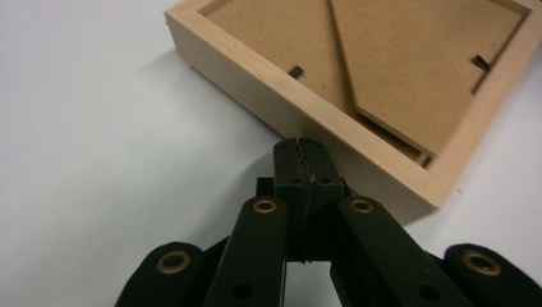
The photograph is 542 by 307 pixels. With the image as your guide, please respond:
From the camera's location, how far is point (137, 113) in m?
0.133

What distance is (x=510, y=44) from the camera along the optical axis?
15.3 centimetres

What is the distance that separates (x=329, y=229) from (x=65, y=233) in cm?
9.9

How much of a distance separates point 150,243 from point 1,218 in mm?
59

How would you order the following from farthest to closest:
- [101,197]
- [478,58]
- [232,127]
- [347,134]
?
[478,58] > [232,127] > [101,197] > [347,134]

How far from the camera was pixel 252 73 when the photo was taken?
0.117 meters

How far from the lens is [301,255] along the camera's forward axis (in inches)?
3.20

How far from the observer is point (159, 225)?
110 mm

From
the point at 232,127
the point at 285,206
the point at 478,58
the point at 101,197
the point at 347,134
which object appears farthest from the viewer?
the point at 478,58

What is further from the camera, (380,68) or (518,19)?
(518,19)

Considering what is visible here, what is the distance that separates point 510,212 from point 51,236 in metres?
0.189

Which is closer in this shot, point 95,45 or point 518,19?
point 95,45

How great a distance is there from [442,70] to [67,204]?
18.5 cm

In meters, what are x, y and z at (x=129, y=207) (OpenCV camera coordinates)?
(-0.057, 0.022, 0.112)

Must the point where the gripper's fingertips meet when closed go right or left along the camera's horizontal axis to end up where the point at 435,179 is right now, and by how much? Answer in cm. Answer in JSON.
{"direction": "right", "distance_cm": 5.2}

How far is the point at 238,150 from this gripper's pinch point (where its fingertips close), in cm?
3.0

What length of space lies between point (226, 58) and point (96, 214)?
0.273ft

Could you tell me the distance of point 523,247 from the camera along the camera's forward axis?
4.51 inches

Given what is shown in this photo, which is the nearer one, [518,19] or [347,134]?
[347,134]

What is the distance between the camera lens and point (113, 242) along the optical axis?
0.105m

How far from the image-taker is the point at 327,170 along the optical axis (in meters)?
0.083

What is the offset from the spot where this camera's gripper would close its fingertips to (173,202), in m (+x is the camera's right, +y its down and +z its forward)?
(-0.050, 0.013, 0.001)

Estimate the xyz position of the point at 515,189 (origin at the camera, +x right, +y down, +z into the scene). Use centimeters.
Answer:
(11.1, 1.6, 12.5)

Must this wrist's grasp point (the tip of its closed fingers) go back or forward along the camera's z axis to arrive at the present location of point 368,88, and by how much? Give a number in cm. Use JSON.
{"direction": "forward", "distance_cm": 2.0}

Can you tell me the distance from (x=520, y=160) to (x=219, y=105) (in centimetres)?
14.9

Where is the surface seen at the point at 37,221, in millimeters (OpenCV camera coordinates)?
(-91, 27, 107)

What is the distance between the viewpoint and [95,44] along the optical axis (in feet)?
0.489
